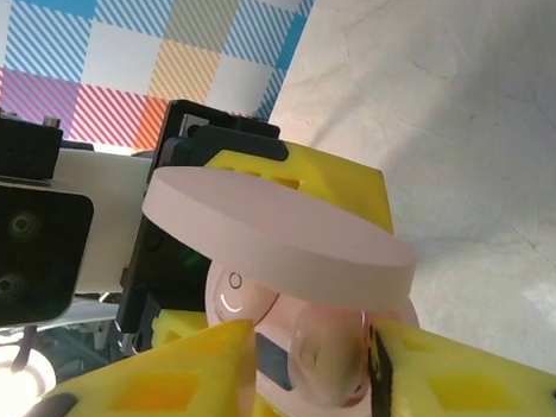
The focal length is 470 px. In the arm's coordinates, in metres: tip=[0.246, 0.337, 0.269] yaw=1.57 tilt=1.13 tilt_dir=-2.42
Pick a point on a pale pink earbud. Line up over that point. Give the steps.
Pale pink earbud: at (241, 297)
Where the gripper would land: (317, 343)
Offset right in the picture ≈ -0.022 m
Offset up in the picture ≈ 0.009 m
Picture right, in the arm's axes = (cos(yaw), sin(yaw)) = (cos(1.57), sin(1.57)) = (0.001, 1.000)
Picture up, in the arm's axes = (-sin(yaw), cos(yaw)) = (-1.000, 0.001)
Move = offset right × picture right + offset up × picture up = -0.022 × (0.001, 1.000) + 0.009 × (-1.000, 0.001) = (-0.009, -0.022) m
Goal = tip + move = (0.246, 0.337) + (-0.009, -0.022) = (0.237, 0.315) m
Length of the move = √((-0.009)² + (-0.022)²) = 0.024 m
Already lined up (within 0.02 m)? 0.024 ≥ 0.02, so no
